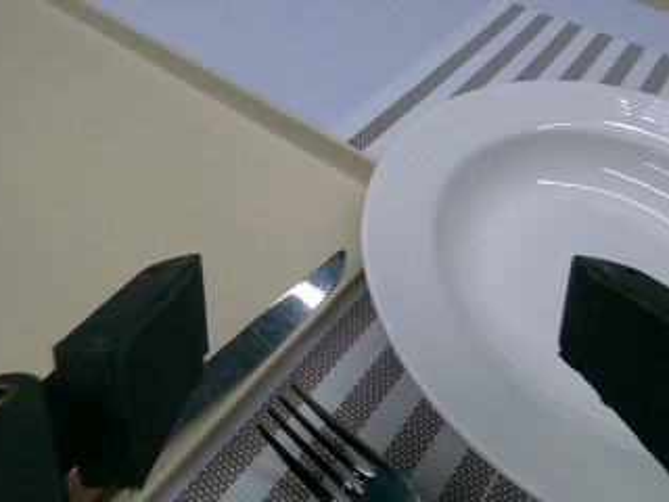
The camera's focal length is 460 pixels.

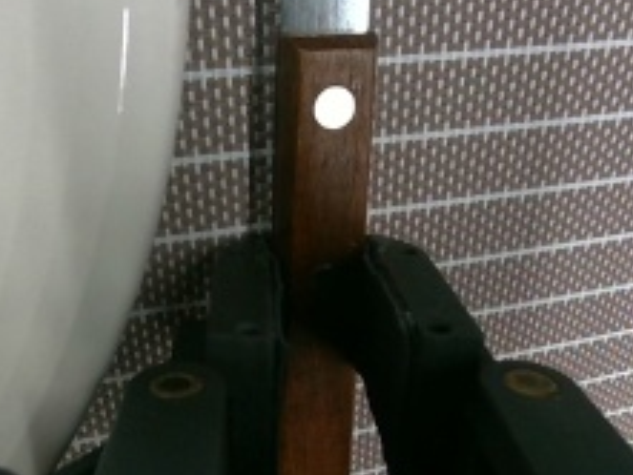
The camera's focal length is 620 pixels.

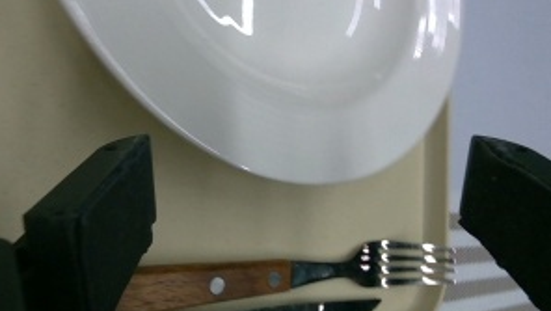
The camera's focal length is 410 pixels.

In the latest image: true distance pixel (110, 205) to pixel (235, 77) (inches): 3.5
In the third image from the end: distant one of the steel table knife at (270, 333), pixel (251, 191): pixel (251, 191)
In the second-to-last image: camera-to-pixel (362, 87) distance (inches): 3.0
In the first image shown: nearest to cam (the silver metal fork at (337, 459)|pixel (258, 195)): silver metal fork at (337, 459)
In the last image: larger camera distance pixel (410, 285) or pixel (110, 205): pixel (410, 285)
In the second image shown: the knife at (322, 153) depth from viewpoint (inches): 3.1
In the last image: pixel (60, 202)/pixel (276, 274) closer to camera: pixel (60, 202)
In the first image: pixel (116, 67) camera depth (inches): 11.5
